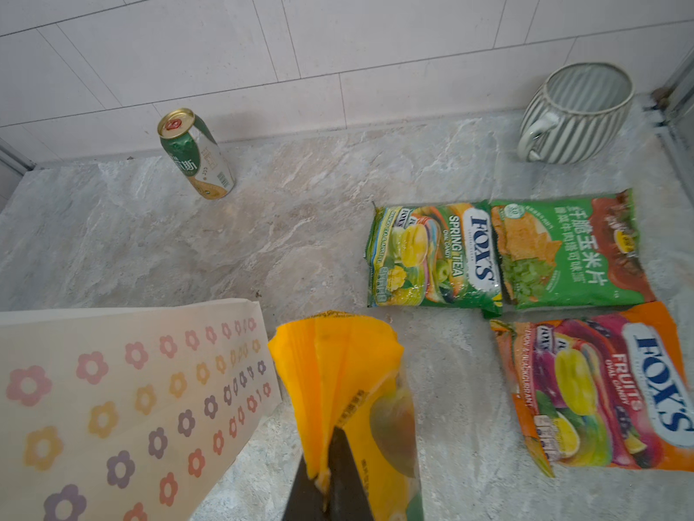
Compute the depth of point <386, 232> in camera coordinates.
37.4 centimetres

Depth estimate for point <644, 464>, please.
24.7 centimetres

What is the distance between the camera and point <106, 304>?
41.3 centimetres

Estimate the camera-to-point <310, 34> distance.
41.6 centimetres

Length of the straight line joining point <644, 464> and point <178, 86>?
71.3 centimetres

